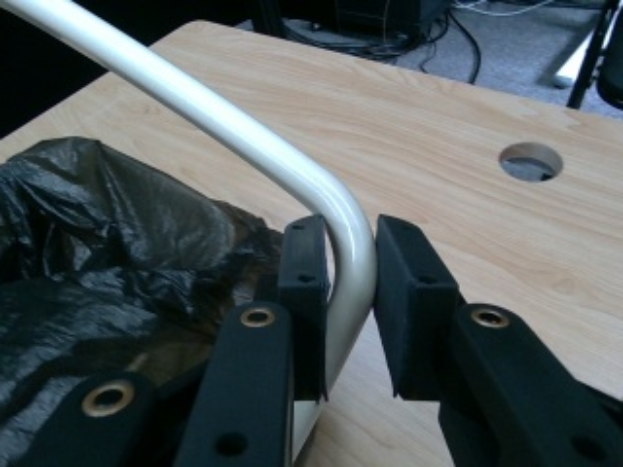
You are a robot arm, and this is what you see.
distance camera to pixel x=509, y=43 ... 156.9 centimetres
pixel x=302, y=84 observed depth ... 49.5 centimetres
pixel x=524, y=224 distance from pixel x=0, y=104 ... 107.4 centimetres
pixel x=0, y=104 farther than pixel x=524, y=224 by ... 59.6 centimetres
